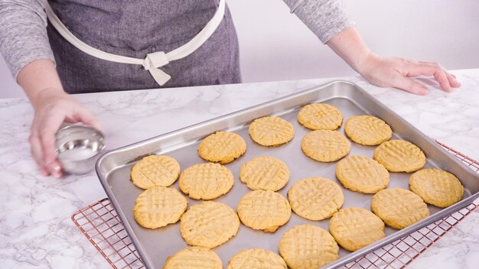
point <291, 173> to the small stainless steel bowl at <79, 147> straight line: 31.5 centimeters.
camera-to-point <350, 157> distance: 107.9 centimeters.
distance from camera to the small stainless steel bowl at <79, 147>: 105.1 centimeters.
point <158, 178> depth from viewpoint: 104.0 centimeters.
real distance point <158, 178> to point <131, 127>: 15.3 centimeters.
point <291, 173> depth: 106.8 centimeters.
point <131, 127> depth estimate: 116.1 centimeters.
